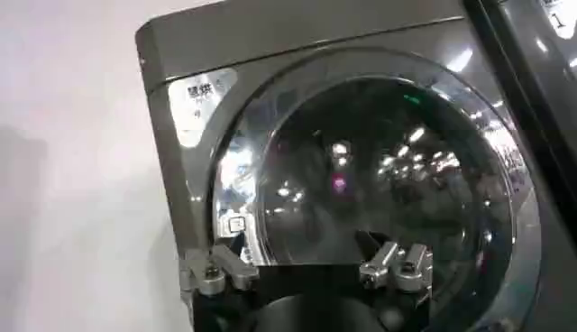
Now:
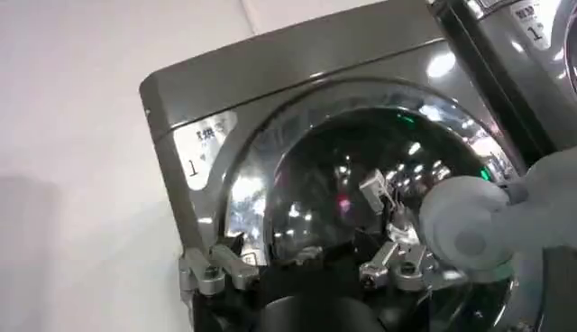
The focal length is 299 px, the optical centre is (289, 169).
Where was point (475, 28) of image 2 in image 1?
[496, 10]
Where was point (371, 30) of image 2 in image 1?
out of view
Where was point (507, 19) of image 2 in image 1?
[530, 4]
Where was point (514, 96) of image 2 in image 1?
[527, 85]
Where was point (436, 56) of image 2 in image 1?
[453, 34]
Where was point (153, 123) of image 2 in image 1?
[147, 73]
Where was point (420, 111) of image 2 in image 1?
[430, 88]
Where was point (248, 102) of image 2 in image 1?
[249, 62]
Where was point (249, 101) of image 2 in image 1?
[250, 61]
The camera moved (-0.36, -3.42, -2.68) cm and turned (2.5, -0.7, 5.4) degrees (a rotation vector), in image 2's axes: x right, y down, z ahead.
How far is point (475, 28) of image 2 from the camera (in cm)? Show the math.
In image 1: (496, 10)
Lens distortion: small
With the camera's turn undone = (496, 10) rotated by (-2.5, 0.7, -5.4) degrees = (481, 7)
Shift in y = 7 − 28 = -21 px
Pixels from centre = 7 − 169 = -162 px
Depth = (focal length × move down − pixels from centre × move ahead) ÷ shift = (299 × (-3.42) − (-162) × (-2.68)) ÷ (-21) = (-1022.58 − 434.16) ÷ (-21) = -1456.74 ÷ (-21) = 69.4 cm
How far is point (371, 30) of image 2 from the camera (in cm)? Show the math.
In image 1: out of view, so can't triangulate
Depth by eye ≈ 64.2 cm
